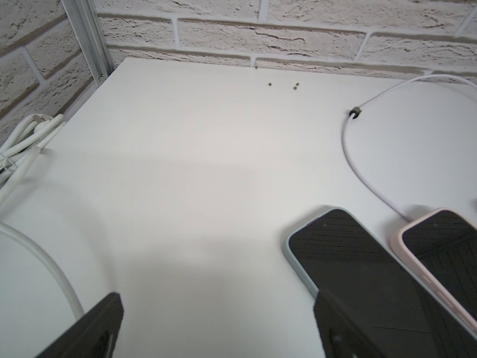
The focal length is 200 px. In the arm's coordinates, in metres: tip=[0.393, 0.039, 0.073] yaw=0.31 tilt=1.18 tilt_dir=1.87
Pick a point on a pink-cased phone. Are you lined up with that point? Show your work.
Pink-cased phone: at (398, 247)
Where the gripper would land if lowered straight down: (218, 322)
Offset right in the image: about 0.155 m
Offset up in the image: about 0.050 m
Image right, in the arm's axes = (cos(yaw), sin(yaw)) = (cos(0.31), sin(0.31)) = (0.952, 0.305)
Image up, in the arm's axes = (-sin(yaw), cos(yaw)) = (-0.305, 0.952)
Move = offset right * image right + offset up * image up = 0.155 * (0.952, 0.305) + 0.050 * (-0.305, 0.952) = (0.132, 0.095) m
New position = tip + move = (0.393, 0.039) + (0.132, 0.095) = (0.525, 0.134) m
Length of the move = sqrt(0.132^2 + 0.095^2) = 0.163 m
Lined up (within 0.02 m)? 0.163 >= 0.02, so no
